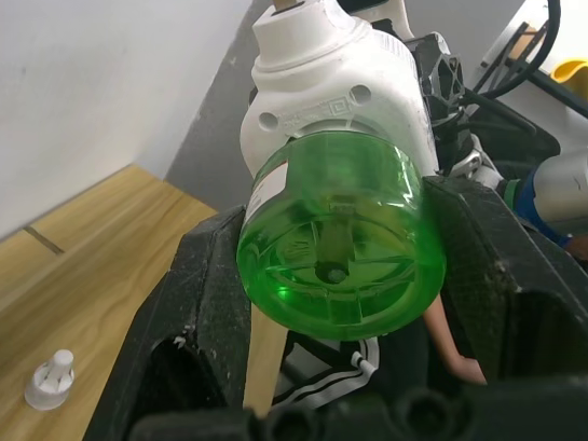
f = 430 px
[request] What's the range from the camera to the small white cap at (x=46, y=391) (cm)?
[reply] 26.5
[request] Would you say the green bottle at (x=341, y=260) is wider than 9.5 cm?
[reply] no
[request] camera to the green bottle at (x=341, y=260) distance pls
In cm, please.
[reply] 8.8
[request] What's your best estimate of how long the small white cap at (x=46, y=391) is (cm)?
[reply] 4.0
